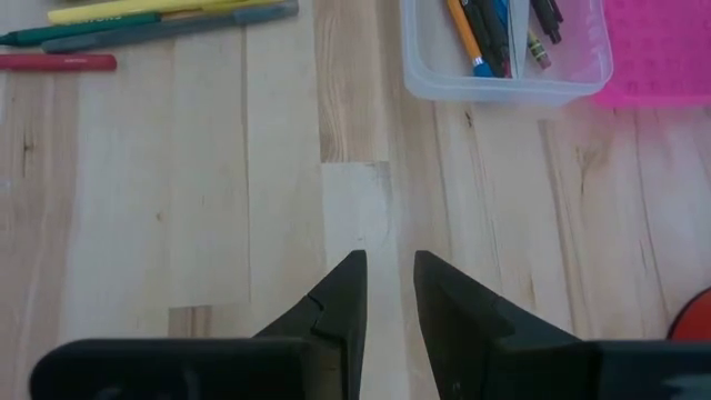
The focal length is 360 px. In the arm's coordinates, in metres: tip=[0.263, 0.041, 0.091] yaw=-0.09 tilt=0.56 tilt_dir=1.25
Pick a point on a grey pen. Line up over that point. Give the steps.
Grey pen: at (163, 29)
Going straight down, the gripper lands at: (347, 267)
Error right in the picture ≈ -0.116 m
Error up in the picture ≈ 0.143 m
Picture right, in the arm's axes = (cos(yaw), sin(yaw)) = (cos(-0.09), sin(-0.09)) = (0.996, -0.090)
Picture up, in the arm's axes = (-sin(yaw), cos(yaw)) = (0.090, 0.996)
Move = error right × picture right + error up × picture up = -0.116 × (0.996, -0.090) + 0.143 × (0.090, 0.996) = (-0.103, 0.153) m
New position = tip + move = (0.263, 0.041) + (-0.103, 0.153) = (0.160, 0.194) m
Length of the move = √((-0.103)² + 0.153²) = 0.184 m
Already lined up (within 0.02 m)? 0.184 ≥ 0.02, so no
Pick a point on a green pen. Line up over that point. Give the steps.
Green pen: at (28, 38)
Going straight down, the gripper lands at: (347, 267)
Error right in the picture ≈ -0.188 m
Error up in the picture ≈ 0.129 m
Picture right, in the arm's axes = (cos(yaw), sin(yaw)) = (cos(-0.09), sin(-0.09)) = (0.996, -0.090)
Picture up, in the arm's axes = (-sin(yaw), cos(yaw)) = (0.090, 0.996)
Move = error right × picture right + error up × picture up = -0.188 × (0.996, -0.090) + 0.129 × (0.090, 0.996) = (-0.176, 0.145) m
New position = tip + move = (0.263, 0.041) + (-0.176, 0.145) = (0.087, 0.186) m
Length of the move = √((-0.176)² + 0.145²) = 0.228 m
Already lined up (within 0.02 m)? 0.228 ≥ 0.02, so no
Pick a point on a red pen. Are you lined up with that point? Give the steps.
Red pen: at (40, 62)
Going straight down, the gripper lands at: (347, 267)
Error right in the picture ≈ -0.180 m
Error up in the picture ≈ 0.114 m
Picture right, in the arm's axes = (cos(yaw), sin(yaw)) = (cos(-0.09), sin(-0.09)) = (0.996, -0.090)
Picture up, in the arm's axes = (-sin(yaw), cos(yaw)) = (0.090, 0.996)
Move = error right × picture right + error up × picture up = -0.180 × (0.996, -0.090) + 0.114 × (0.090, 0.996) = (-0.169, 0.130) m
New position = tip + move = (0.263, 0.041) + (-0.169, 0.130) = (0.094, 0.171) m
Length of the move = √((-0.169)² + 0.130²) = 0.213 m
Lined up (within 0.02 m)? 0.213 ≥ 0.02, so no
